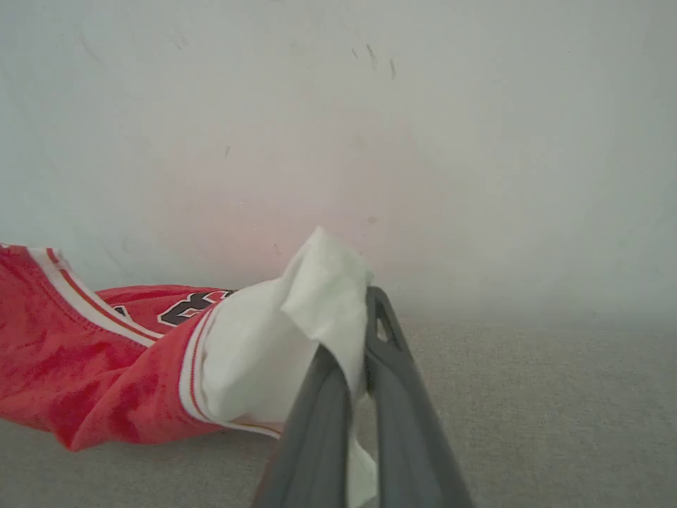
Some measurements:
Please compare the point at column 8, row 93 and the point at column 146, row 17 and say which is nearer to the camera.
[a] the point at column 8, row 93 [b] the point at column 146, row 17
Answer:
b
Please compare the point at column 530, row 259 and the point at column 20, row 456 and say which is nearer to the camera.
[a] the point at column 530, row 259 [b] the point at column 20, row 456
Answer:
b
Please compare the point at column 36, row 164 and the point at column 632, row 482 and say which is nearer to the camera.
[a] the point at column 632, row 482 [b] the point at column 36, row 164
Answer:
a
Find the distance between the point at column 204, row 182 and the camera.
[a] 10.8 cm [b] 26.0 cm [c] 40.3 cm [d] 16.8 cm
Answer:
c
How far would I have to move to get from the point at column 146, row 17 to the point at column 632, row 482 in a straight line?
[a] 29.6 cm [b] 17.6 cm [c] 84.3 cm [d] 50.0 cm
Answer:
d
